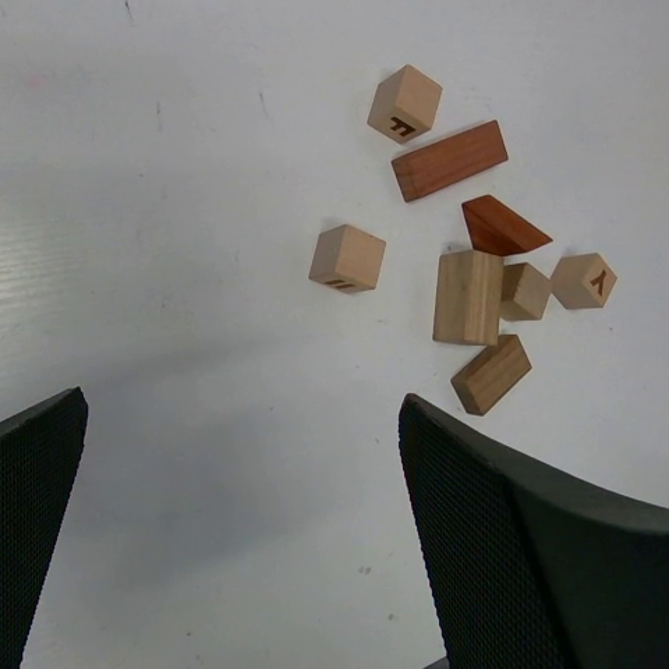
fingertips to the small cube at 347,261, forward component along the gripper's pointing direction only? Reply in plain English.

It's 149 mm.

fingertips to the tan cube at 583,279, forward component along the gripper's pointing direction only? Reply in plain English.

It's 206 mm.

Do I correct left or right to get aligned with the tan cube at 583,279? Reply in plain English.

The tan cube at 583,279? right.

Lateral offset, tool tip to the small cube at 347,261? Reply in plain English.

Estimate: 53 mm to the right.

